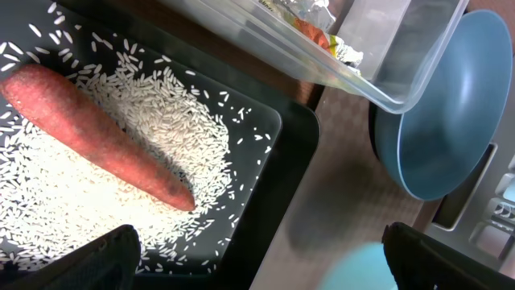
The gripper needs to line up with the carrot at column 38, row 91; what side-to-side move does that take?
0.106 metres left

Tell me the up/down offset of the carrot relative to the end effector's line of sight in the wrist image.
0.041 metres up

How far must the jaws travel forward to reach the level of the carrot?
about 0.053 metres

